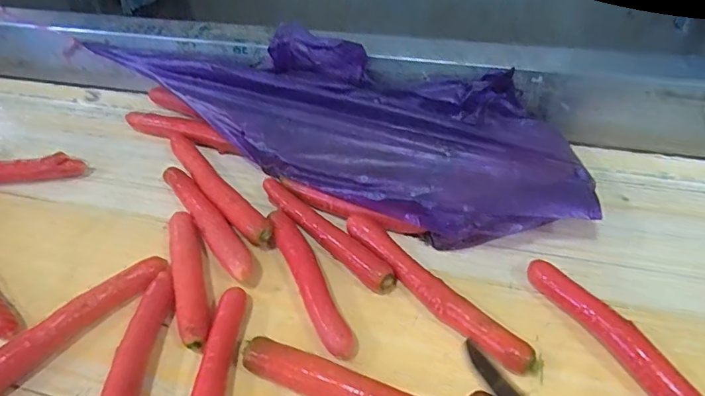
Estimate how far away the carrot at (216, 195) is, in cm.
69.8
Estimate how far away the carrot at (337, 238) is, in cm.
64.2
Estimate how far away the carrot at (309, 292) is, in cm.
59.8
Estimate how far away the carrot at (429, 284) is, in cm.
57.1
